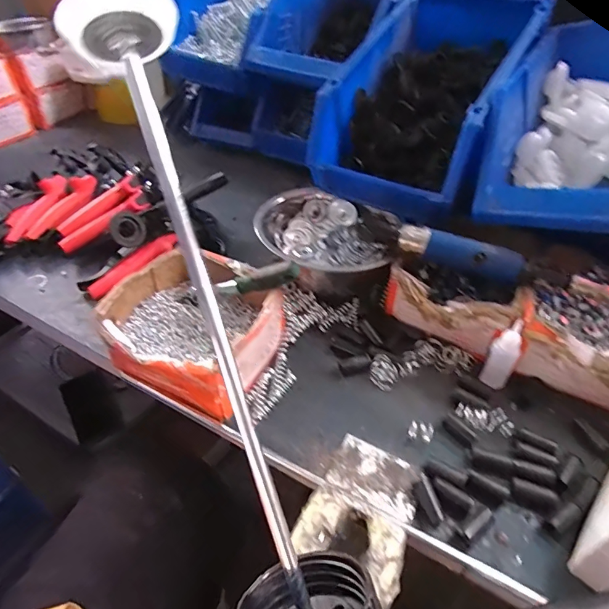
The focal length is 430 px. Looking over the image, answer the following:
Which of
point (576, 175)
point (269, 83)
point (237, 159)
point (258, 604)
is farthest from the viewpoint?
point (237, 159)

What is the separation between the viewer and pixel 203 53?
0.723 metres

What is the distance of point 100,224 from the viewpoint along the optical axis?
23.62 inches

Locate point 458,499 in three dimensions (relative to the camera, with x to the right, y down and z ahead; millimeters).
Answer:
(125, 158, 356)

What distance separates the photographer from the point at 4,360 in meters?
0.956

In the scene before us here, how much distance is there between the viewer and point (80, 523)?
0.434 m

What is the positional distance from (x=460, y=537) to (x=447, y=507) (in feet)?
0.086

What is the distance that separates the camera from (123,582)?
38.7 centimetres

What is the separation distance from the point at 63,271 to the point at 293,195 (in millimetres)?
329

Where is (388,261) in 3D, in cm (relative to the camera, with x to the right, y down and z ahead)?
(9.5, -4.9, 48.7)

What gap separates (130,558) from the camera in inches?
15.75

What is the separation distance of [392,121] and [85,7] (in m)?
0.503

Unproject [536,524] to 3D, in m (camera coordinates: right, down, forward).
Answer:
(0.186, 0.176, 0.354)

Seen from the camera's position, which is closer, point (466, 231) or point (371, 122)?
point (466, 231)

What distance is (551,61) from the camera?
0.554m

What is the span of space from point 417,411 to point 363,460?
81 millimetres

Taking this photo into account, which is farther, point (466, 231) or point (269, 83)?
point (269, 83)

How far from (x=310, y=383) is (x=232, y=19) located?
711mm

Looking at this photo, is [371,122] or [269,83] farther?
[269,83]

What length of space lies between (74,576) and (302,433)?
0.813ft

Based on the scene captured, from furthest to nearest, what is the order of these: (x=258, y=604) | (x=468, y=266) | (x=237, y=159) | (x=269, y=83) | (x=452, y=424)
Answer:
(x=237, y=159)
(x=269, y=83)
(x=468, y=266)
(x=452, y=424)
(x=258, y=604)

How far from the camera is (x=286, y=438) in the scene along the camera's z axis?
40.0 centimetres

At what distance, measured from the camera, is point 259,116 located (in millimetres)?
751
